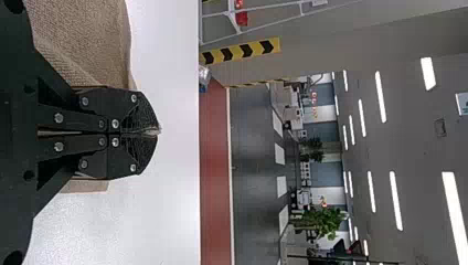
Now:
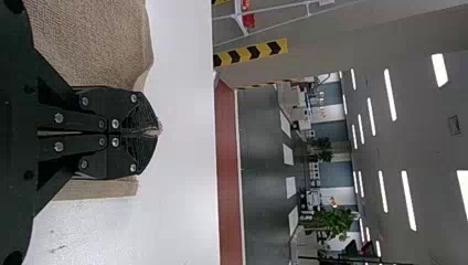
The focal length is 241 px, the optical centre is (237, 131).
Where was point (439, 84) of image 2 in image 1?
[428, 87]
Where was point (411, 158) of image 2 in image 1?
[399, 159]
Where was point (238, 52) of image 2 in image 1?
[231, 50]
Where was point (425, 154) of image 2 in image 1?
[412, 155]
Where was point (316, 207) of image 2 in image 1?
[306, 206]
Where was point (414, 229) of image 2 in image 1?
[400, 228]
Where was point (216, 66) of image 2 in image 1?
[208, 64]
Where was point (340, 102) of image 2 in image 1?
[332, 102]
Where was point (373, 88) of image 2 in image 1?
[364, 90]
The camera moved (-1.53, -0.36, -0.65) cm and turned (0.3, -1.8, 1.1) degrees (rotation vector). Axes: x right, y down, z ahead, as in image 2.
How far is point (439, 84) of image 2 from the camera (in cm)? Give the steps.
Match in image 1: (428, 87)
Lens distortion: small
Corrected for the turn = (428, 87) rotated by (-0.3, 1.8, -1.1) degrees = (440, 83)
Disparity in x = 440 − 439 = 1 px, too small to triangulate
Estimated depth ≈ 333.1 cm
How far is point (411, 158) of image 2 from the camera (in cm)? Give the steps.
Match in image 1: (399, 159)
Lens distortion: small
Corrected for the turn = (399, 159) rotated by (-0.3, 1.8, -1.1) degrees = (411, 158)
Disparity in x = 411 − 411 = 0 px, too small to triangulate
Estimated depth ≈ 481.5 cm
